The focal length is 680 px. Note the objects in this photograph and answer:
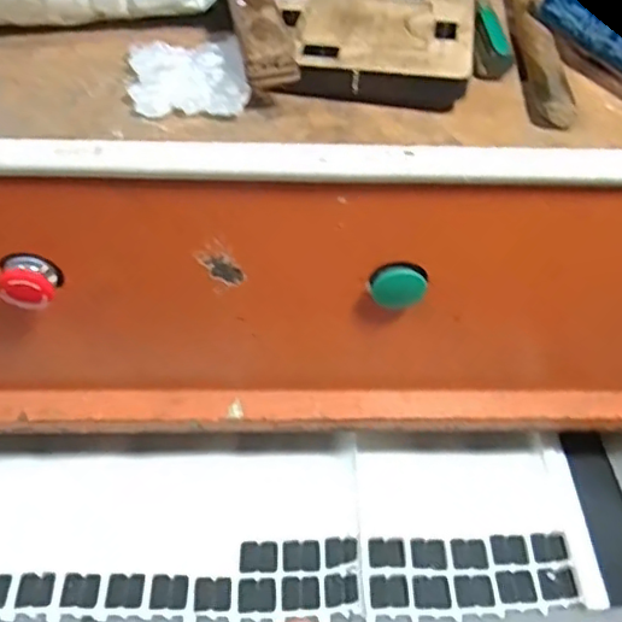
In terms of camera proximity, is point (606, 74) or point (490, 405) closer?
point (606, 74)

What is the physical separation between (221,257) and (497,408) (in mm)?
299

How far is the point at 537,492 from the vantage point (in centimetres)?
66.7

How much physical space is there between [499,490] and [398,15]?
0.449 m

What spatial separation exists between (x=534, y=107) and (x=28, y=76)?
0.346 metres

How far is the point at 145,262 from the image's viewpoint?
0.475 metres

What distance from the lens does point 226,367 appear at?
22.52 inches

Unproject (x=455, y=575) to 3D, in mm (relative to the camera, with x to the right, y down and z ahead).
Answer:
(131, 241, 618)

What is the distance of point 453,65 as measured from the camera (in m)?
0.436

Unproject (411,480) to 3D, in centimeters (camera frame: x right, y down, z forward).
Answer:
(9.9, 16.6, 66.5)

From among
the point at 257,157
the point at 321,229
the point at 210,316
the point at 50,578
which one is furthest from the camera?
the point at 50,578

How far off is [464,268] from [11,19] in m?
0.367

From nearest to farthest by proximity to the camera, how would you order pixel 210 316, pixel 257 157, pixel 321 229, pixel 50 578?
1. pixel 257 157
2. pixel 321 229
3. pixel 210 316
4. pixel 50 578

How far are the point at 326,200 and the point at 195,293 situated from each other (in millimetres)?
131

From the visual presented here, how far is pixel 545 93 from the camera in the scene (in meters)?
0.442

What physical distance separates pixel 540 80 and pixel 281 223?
0.202 m

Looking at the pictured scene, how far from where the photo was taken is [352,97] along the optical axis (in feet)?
1.464

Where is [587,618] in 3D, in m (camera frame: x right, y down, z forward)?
(0.250, 0.279, 0.614)

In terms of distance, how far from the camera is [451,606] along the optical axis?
0.599 m

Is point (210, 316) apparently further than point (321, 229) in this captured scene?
Yes

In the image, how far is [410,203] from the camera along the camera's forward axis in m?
0.438

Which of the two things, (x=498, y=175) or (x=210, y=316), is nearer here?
(x=498, y=175)

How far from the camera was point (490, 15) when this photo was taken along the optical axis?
1.647ft
